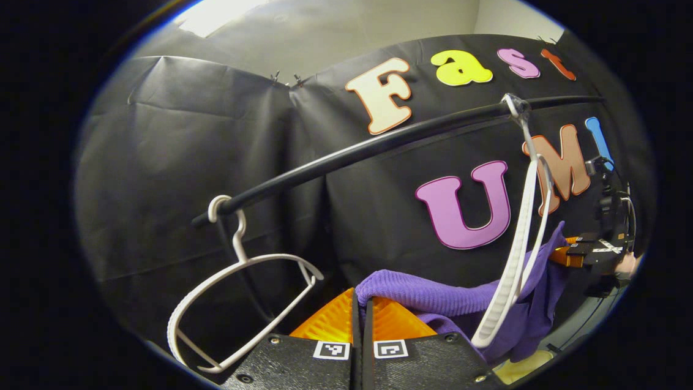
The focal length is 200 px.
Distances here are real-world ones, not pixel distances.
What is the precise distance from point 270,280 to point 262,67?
1.019 metres

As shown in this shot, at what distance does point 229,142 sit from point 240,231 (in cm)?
33.0

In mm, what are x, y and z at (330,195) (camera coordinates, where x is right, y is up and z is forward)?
(-58, 0, 691)

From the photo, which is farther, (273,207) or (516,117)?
(273,207)

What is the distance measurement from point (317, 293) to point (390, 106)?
0.717 meters

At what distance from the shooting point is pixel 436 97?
1.729 feet

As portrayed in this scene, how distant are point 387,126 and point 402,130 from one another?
49.5 centimetres

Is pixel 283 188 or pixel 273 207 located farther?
pixel 273 207

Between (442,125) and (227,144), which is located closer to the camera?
(442,125)

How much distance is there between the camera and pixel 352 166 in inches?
25.87

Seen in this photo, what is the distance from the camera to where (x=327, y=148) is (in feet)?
2.270

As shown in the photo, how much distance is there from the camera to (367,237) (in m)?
0.642

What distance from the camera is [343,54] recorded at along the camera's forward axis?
2.228 ft

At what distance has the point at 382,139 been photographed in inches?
6.31

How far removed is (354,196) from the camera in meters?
0.659

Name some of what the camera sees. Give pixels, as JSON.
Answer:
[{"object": "white hanger", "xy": [515, 250]}]

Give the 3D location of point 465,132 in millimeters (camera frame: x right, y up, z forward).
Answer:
(371, 226, 503)

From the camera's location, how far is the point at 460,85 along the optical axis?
488 mm
